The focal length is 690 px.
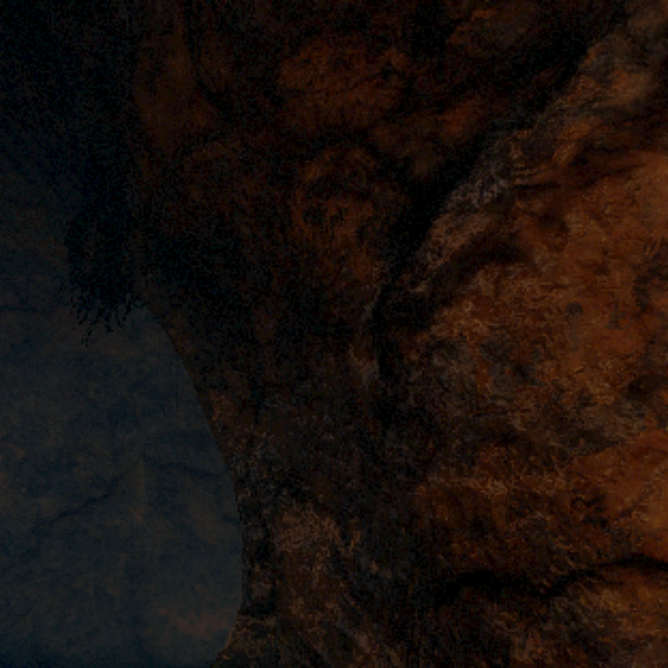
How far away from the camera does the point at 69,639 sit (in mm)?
7439

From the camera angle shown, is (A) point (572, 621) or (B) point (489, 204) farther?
(B) point (489, 204)

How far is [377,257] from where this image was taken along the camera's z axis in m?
2.17

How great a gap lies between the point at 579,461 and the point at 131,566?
8147 mm

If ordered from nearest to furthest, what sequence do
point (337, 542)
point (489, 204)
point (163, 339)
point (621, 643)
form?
1. point (621, 643)
2. point (489, 204)
3. point (337, 542)
4. point (163, 339)

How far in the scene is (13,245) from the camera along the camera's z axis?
23.8 feet

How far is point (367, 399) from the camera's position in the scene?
7.06 feet

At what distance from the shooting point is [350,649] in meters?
3.12

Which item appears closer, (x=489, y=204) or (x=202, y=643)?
(x=489, y=204)

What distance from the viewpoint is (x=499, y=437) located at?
172 cm

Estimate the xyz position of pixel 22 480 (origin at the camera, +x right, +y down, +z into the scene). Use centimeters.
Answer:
(-408, 192, 847)

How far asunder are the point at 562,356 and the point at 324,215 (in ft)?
3.21

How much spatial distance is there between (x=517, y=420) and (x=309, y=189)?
1.05 m

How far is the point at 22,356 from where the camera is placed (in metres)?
8.37

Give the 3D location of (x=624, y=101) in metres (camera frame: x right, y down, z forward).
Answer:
(0.66, -0.54, 1.70)

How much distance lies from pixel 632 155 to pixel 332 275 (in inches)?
39.2

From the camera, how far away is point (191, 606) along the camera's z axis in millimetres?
8712

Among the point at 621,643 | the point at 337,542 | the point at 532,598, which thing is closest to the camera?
the point at 621,643

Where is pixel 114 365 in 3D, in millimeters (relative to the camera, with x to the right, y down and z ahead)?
(-3000, 431, 9003)

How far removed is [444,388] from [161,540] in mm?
8003

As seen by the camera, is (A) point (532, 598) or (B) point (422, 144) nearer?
(A) point (532, 598)

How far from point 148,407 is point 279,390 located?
19.3 ft

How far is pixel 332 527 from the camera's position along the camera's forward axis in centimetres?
335
